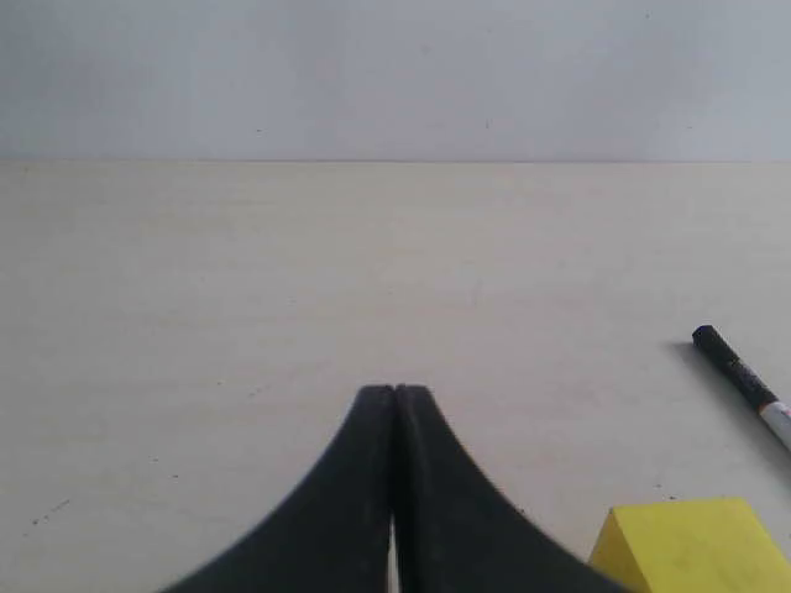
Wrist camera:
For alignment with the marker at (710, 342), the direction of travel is right.
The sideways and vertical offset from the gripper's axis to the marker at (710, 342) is 8.4 in right and 4.8 in down.
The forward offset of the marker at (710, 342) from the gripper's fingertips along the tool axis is 10.7 in.
